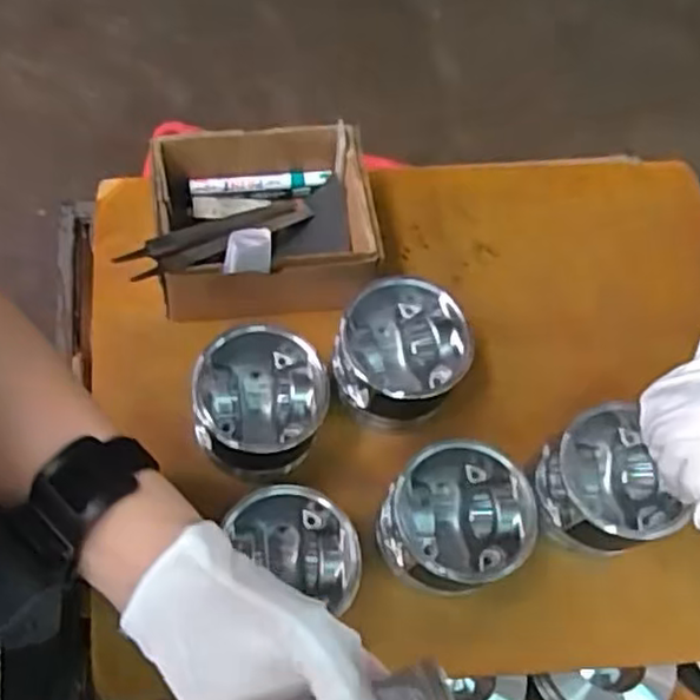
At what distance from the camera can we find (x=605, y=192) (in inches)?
34.84

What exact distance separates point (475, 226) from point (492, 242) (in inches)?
0.92

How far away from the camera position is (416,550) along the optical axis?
2.071 ft

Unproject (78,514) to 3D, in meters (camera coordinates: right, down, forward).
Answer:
(-0.117, 0.071, 0.325)

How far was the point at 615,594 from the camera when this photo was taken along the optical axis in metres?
0.694

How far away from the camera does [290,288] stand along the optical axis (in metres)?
0.767

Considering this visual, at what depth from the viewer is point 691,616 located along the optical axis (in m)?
0.705

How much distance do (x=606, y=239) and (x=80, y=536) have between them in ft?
2.242

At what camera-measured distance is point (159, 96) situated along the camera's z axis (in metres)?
2.017

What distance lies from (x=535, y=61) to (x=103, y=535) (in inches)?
74.98

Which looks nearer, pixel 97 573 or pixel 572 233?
pixel 97 573

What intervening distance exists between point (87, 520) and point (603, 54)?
194.9 cm

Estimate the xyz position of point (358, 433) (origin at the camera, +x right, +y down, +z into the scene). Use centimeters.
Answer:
(0.4, 8.1, 75.0)

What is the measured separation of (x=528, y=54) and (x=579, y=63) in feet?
0.385

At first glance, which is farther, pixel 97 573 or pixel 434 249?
pixel 434 249

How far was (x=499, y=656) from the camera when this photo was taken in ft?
2.208

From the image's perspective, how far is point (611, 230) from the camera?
2.863ft

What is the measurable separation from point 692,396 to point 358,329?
0.858 ft

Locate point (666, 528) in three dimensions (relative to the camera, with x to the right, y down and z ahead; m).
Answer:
(0.245, 0.145, 0.658)

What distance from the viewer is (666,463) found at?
578 mm
